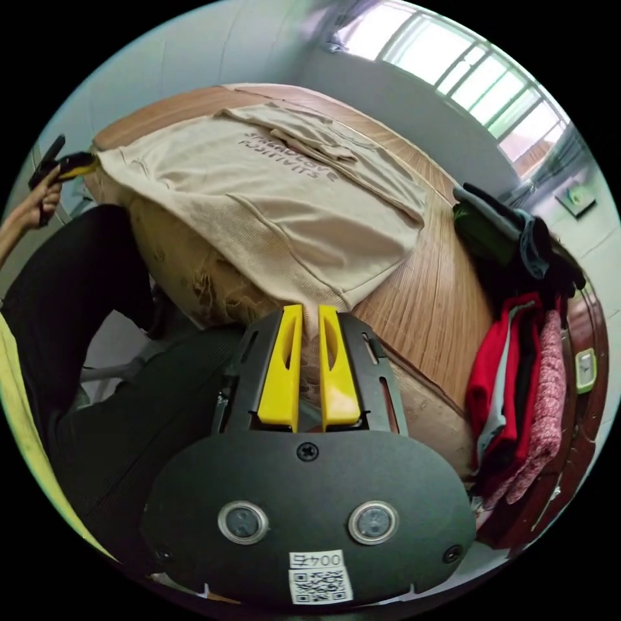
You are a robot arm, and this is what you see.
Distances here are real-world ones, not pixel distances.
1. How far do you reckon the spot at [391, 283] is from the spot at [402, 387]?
My estimate is 173 millimeters.
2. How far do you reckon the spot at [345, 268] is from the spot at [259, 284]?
My estimate is 126 millimeters.
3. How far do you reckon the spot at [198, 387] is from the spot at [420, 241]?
My estimate is 515 millimeters.
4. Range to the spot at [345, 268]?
Close to 252 millimeters.
